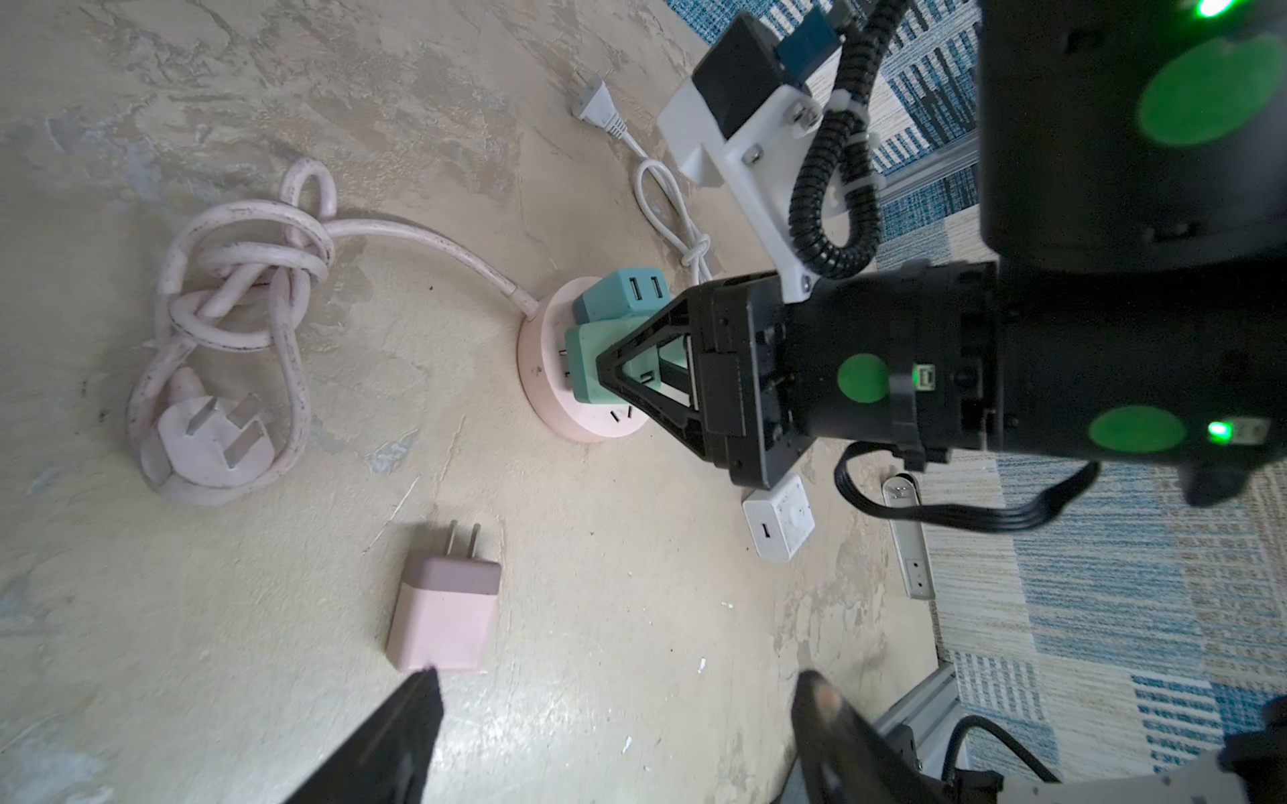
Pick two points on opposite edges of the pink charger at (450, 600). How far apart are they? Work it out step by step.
True size ≈ 4.4 cm
Edges: (399, 589), (495, 610)
Apparent size = √((495 − 399)² + (610 − 589)²) = 98 px
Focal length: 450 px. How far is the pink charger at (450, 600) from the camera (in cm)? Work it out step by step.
Depth = focal length × true size / apparent size = 450 × 4.4 / 98 = 20.2 cm
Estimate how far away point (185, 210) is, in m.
0.192
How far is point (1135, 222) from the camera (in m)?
0.087
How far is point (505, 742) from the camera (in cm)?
23.7
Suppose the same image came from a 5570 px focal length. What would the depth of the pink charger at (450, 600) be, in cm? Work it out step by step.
Depth = focal length × true size / apparent size = 5570 × 4.4 / 98 = 250.1 cm
